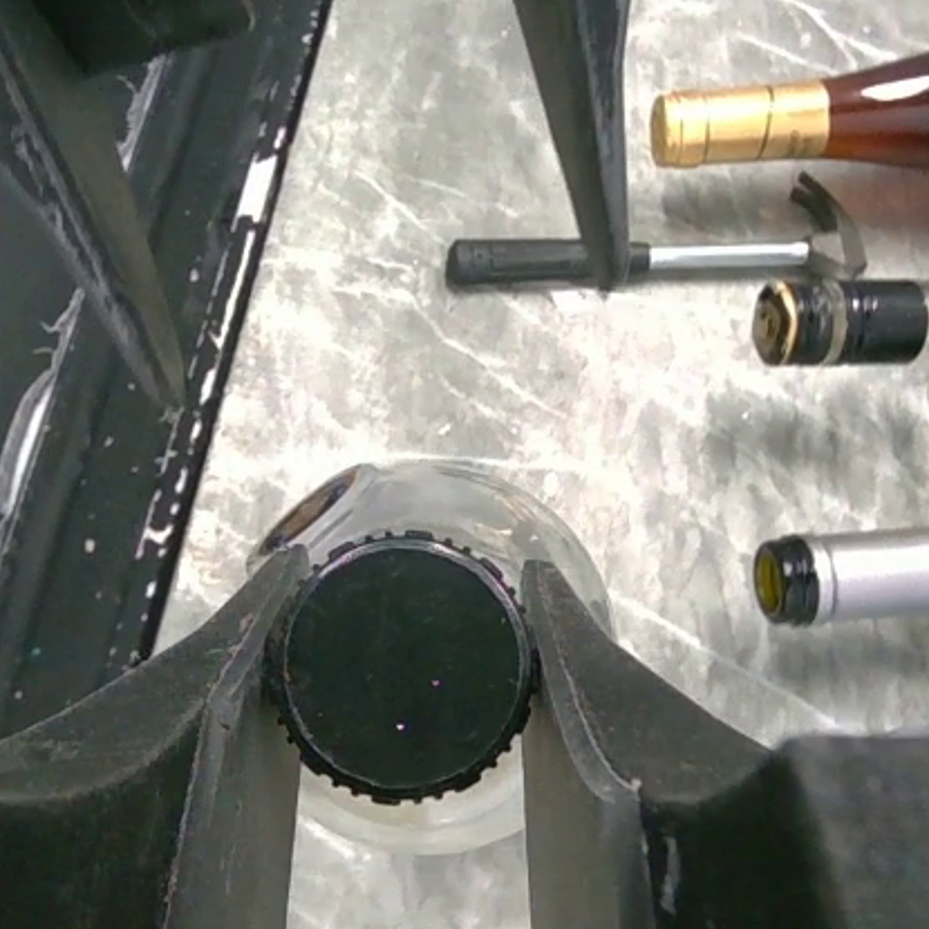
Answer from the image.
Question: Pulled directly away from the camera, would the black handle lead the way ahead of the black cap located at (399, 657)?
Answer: Yes.

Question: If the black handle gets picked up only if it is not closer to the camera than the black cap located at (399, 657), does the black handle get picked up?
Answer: Yes.

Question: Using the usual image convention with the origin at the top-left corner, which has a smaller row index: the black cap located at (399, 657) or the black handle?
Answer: The black handle.

